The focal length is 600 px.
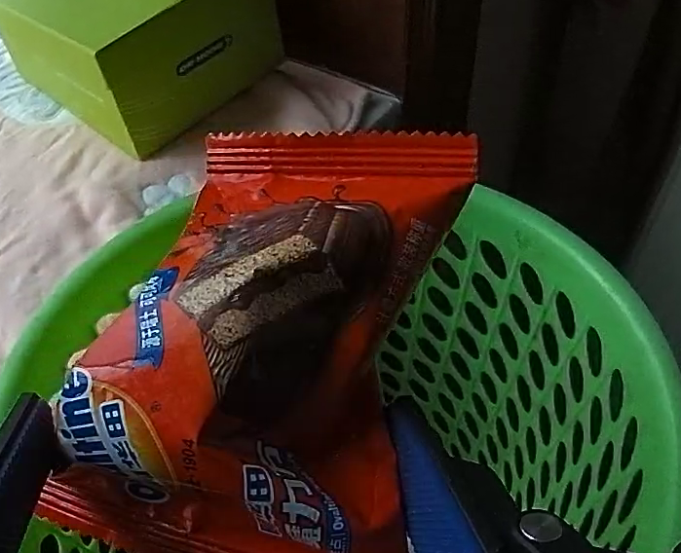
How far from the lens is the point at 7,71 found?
0.462m

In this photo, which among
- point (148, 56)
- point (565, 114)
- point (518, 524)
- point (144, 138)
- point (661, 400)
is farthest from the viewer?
point (565, 114)

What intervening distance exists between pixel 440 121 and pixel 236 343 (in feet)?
1.290

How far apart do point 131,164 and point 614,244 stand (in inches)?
25.35

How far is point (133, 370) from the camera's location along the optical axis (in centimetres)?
9.5

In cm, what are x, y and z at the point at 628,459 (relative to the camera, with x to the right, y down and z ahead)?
(12.0, 7.3, 21.7)

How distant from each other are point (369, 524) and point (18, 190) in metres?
0.344

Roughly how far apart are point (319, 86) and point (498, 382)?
233 millimetres

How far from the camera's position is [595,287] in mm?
249

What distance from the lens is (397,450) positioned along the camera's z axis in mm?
111

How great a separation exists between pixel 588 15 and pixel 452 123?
0.875ft

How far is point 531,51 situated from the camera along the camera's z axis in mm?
638

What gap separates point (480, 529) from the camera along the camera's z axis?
80 mm

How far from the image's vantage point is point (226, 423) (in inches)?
3.72

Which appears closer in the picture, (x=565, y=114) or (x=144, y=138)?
(x=144, y=138)

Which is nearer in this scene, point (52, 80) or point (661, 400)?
point (661, 400)

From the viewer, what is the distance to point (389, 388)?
1.269 ft

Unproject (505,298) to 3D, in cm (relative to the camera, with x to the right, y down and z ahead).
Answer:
(8.4, 1.1, 29.8)

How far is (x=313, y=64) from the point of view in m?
0.439

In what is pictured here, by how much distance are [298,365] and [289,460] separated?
0.017 metres

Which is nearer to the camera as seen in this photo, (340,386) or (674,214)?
(340,386)

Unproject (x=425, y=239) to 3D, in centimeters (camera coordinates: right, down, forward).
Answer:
(1.7, -0.7, 11.8)

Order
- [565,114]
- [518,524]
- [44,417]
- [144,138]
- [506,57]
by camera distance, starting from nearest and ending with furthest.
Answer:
[518,524], [44,417], [144,138], [506,57], [565,114]
